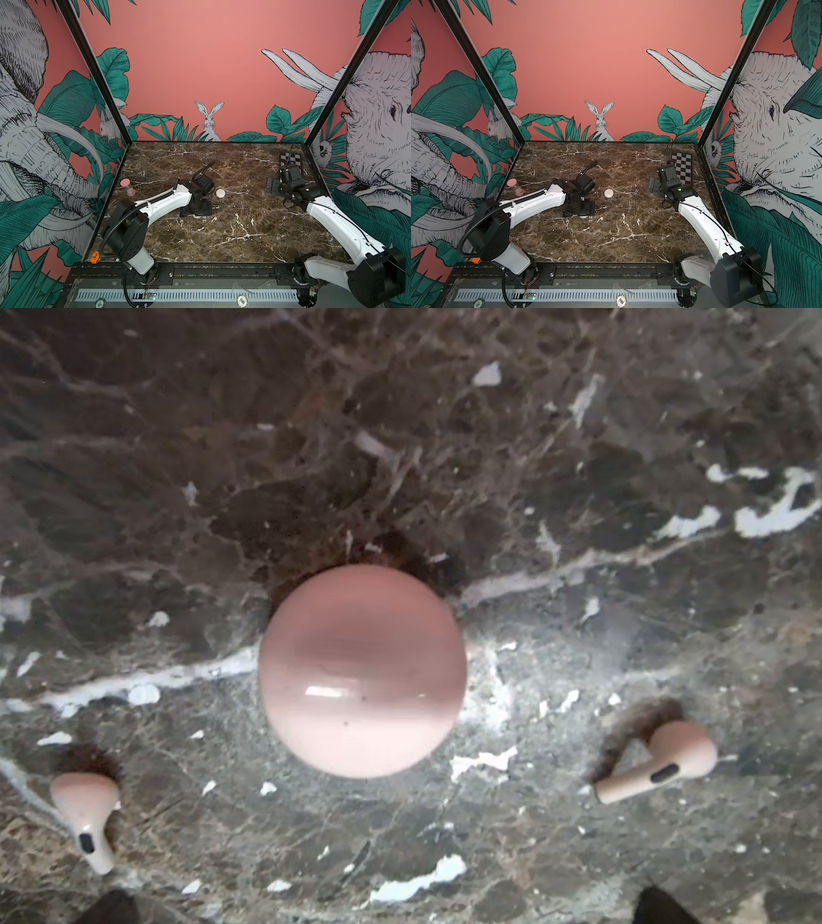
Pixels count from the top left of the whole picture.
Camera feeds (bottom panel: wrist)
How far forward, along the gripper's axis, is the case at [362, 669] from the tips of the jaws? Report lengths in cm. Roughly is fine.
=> 3 centimetres
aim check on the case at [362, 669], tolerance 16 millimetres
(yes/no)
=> no
